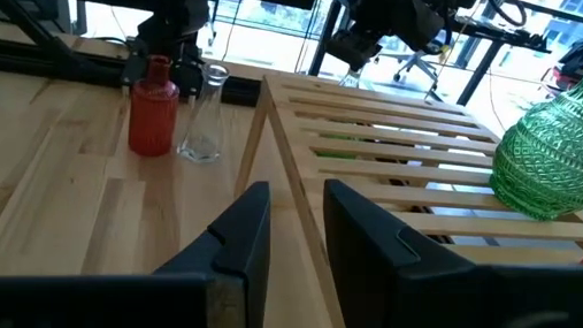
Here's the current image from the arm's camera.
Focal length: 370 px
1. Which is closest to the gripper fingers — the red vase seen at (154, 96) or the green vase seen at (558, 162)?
the green vase
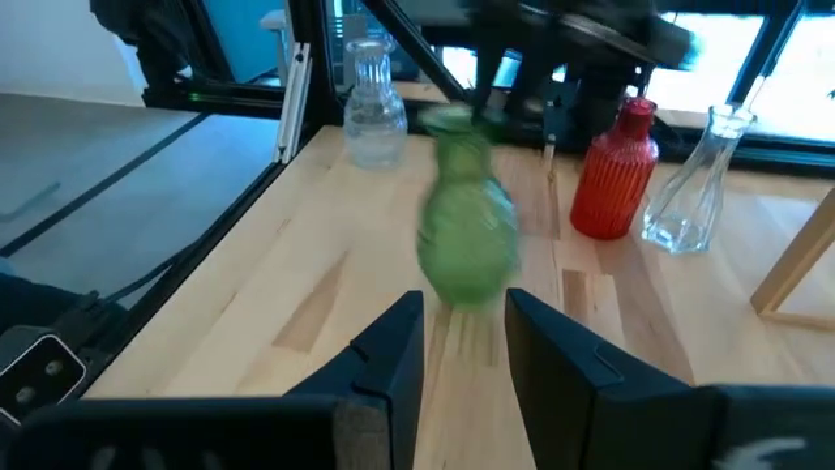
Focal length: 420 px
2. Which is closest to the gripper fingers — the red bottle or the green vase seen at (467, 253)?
the green vase
